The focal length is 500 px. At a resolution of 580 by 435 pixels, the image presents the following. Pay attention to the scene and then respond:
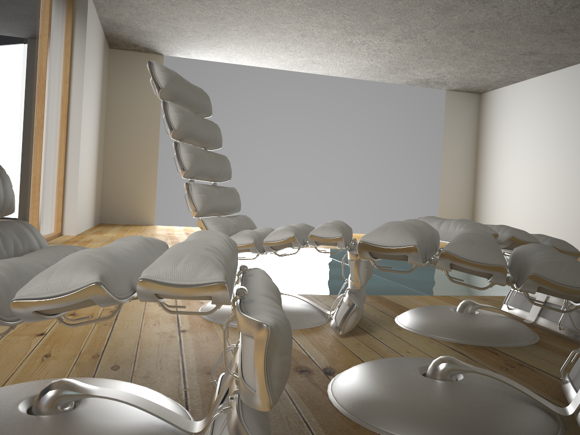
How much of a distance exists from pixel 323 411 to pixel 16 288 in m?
0.71

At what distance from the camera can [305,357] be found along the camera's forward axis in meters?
1.52

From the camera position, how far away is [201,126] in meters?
2.08

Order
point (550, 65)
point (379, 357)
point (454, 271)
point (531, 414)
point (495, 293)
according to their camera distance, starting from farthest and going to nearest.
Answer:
point (550, 65) → point (454, 271) → point (495, 293) → point (379, 357) → point (531, 414)

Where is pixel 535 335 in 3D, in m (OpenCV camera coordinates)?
(0.93, 0.51, 1.91)

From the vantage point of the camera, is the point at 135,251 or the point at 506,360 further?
the point at 506,360

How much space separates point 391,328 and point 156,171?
5.82 metres

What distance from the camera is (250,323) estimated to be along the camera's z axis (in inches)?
28.1

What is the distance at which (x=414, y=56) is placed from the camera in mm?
6587

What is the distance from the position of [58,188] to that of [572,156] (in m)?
6.15

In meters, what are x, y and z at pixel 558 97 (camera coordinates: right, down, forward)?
(3.65, -1.43, 6.81)

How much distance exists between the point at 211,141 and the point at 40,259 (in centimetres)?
138

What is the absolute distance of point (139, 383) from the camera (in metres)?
1.24

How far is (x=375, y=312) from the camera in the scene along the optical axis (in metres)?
2.22

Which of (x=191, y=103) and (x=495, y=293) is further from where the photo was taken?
(x=495, y=293)

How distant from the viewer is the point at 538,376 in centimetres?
146

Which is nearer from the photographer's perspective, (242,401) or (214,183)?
(242,401)

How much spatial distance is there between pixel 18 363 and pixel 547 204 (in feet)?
23.0

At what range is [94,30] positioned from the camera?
550cm

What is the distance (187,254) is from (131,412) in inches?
16.5

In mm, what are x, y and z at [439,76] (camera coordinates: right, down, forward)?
(2248, -1886, 7535)

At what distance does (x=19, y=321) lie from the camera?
29.6 inches

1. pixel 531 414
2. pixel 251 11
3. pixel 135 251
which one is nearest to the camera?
pixel 135 251
